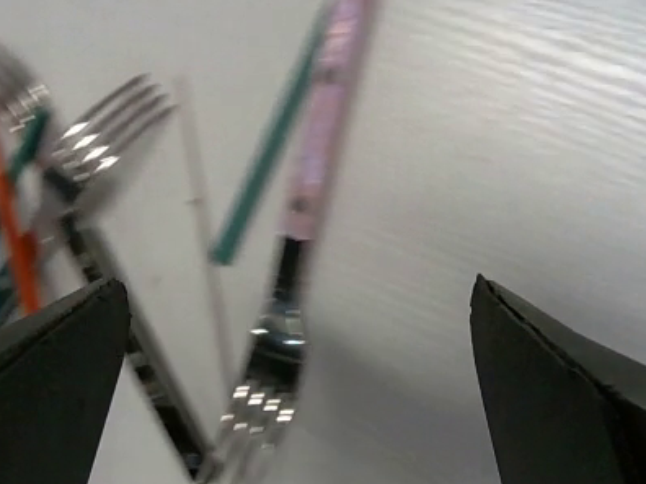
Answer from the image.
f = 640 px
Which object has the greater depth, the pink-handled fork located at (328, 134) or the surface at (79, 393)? the pink-handled fork located at (328, 134)
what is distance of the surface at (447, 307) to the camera ~22.2 centimetres
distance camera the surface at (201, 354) ~25.9 centimetres
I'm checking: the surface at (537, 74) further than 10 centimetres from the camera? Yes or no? yes
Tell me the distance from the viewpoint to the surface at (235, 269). ~25.0 centimetres
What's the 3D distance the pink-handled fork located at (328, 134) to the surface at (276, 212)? ~3.9 centimetres
